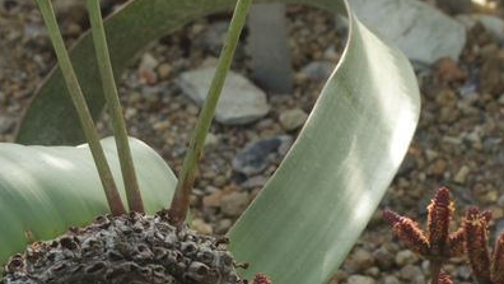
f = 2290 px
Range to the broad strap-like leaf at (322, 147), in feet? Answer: The camera is 5.0 feet from the broad strap-like leaf at (322, 147).
